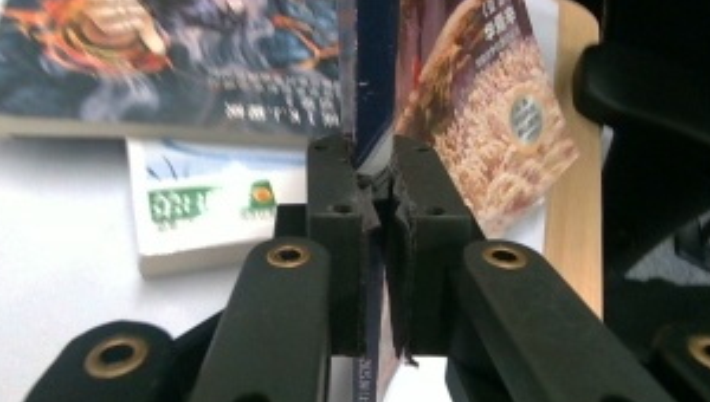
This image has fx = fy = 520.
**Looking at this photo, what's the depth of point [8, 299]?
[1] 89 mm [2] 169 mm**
[2] 169 mm

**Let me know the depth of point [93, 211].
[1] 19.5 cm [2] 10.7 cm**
[1] 19.5 cm

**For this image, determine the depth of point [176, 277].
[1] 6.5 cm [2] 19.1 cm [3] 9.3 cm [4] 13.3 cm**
[2] 19.1 cm

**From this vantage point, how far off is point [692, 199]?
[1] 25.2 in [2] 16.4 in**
[2] 16.4 in

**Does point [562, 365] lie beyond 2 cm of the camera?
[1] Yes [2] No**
[1] Yes

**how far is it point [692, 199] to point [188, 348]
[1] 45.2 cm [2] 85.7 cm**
[1] 45.2 cm

